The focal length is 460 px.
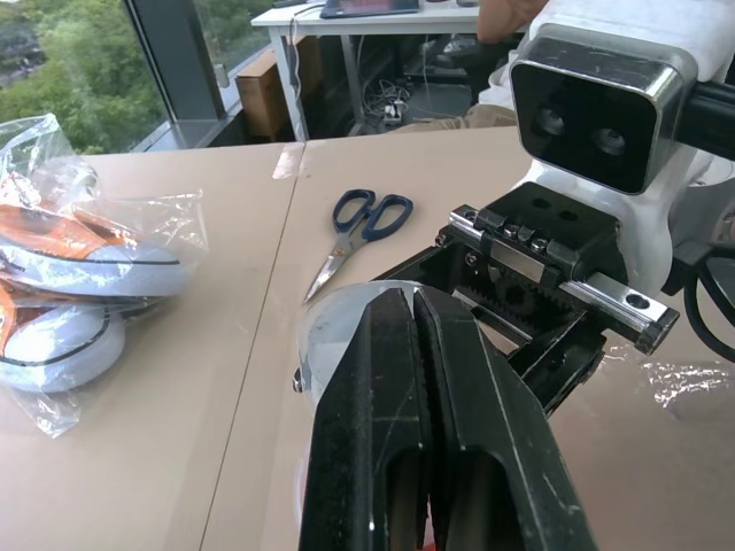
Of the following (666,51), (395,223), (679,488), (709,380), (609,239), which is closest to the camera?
(666,51)

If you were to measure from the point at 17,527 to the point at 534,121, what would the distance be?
34.7 centimetres

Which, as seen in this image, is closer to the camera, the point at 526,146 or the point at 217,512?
the point at 526,146

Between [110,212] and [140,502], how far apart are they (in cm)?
20.5

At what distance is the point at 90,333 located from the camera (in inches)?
12.79

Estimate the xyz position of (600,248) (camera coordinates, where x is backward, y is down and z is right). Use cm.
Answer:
(-13.4, -0.8, 6.9)

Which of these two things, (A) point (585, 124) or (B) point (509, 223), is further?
(B) point (509, 223)

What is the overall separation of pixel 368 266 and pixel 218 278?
13.7 centimetres

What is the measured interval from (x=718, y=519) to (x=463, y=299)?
206 millimetres

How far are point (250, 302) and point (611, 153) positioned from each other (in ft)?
1.061

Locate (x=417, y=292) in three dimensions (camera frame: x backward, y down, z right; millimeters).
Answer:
(-100, 4, 11)

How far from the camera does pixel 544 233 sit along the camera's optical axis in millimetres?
137

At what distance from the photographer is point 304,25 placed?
126.1cm

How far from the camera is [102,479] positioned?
285 mm

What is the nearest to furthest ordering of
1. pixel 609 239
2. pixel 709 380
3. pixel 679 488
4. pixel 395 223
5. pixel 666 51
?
pixel 666 51, pixel 609 239, pixel 679 488, pixel 709 380, pixel 395 223

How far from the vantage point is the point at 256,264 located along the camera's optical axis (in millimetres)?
426

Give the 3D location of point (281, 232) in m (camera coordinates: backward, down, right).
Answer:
(-0.458, -0.043, -0.086)

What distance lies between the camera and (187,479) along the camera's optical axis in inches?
11.07

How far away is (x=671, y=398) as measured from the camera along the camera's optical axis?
0.290 meters

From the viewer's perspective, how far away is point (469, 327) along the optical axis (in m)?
0.076

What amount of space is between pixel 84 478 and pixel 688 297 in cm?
35.4

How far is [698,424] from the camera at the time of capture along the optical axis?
0.906 feet

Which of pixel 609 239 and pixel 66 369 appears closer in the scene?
pixel 609 239
